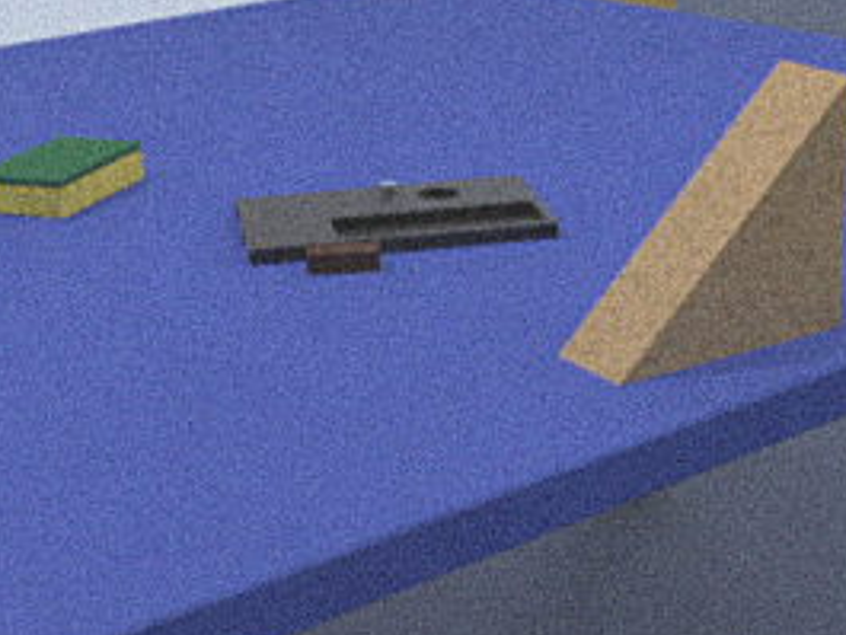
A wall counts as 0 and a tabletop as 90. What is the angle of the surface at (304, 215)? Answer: roughly 90 degrees
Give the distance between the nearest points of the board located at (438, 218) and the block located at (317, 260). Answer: roughly 0.9 cm
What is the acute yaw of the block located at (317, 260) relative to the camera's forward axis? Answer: roughly 87 degrees
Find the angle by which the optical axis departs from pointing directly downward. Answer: roughly 70 degrees
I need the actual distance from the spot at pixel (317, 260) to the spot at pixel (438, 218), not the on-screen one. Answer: roughly 11.7 cm
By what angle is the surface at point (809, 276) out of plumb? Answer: roughly 0 degrees
